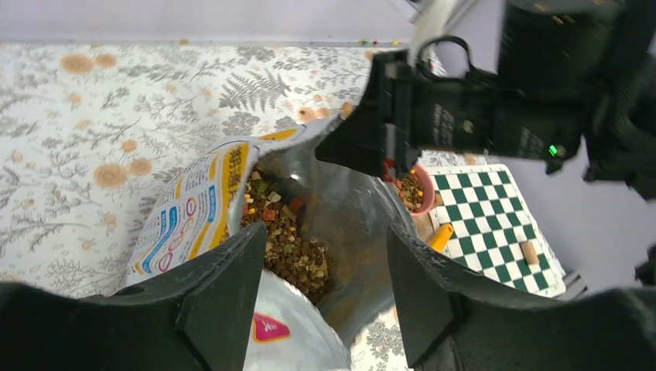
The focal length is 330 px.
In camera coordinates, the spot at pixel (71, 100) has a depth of 49.3 centimetres.
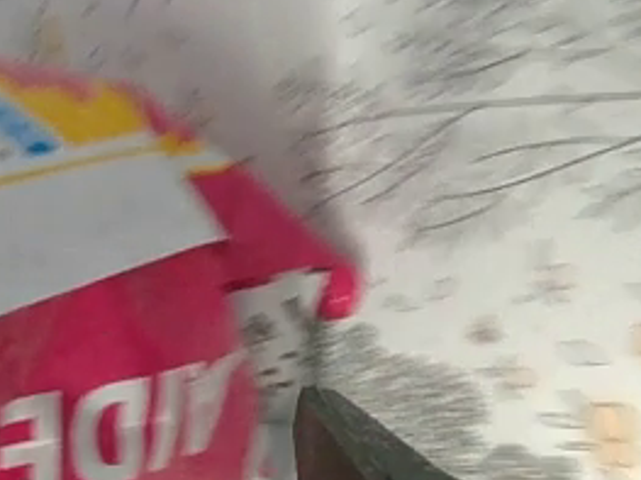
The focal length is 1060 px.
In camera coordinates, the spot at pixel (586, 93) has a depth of 26.0 centimetres.
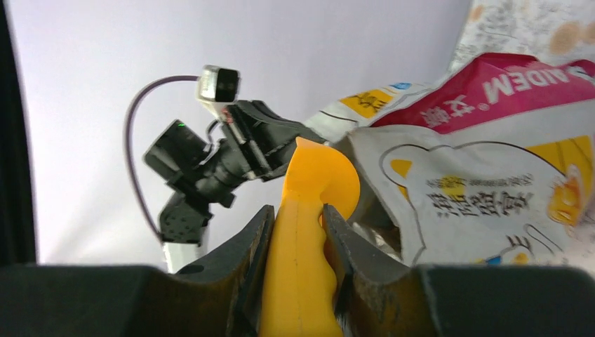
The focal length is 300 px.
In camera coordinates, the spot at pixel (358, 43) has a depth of 68.3 centimetres.
